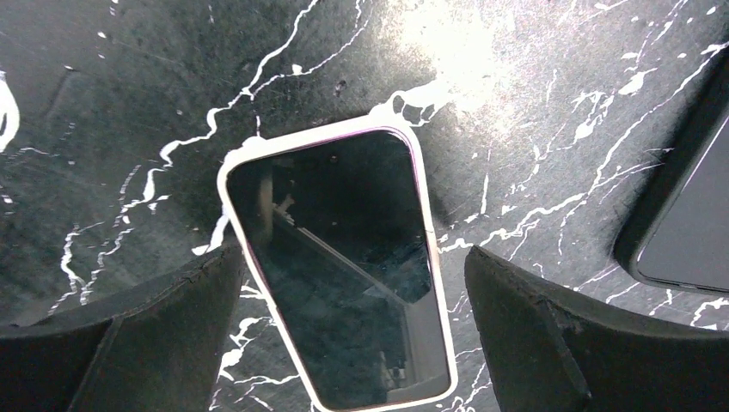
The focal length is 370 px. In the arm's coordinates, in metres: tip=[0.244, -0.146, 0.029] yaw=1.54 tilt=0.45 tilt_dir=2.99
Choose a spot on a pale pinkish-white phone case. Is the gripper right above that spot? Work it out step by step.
Pale pinkish-white phone case: pixel (310, 136)
Spot straight below the gripper: (351, 251)
Offset right in the image ≈ -0.014 m
Offset up in the image ≈ 0.046 m
Image right, in the arm's axes = (cos(yaw), sin(yaw)) = (cos(1.54), sin(1.54)) = (0.031, 1.000)
Image up, in the arm's axes = (-sin(yaw), cos(yaw)) = (-1.000, 0.031)
Move = offset right × image right + offset up × image up = -0.014 × (0.031, 1.000) + 0.046 × (-1.000, 0.031) = (-0.046, -0.013) m
Goal = tip + move = (0.244, -0.146) + (-0.046, -0.013) = (0.198, -0.159) m
Distance to move = √((-0.046)² + (-0.013)²) = 0.048 m
Lined up (within 0.02 m)? 0.048 ≥ 0.02, so no
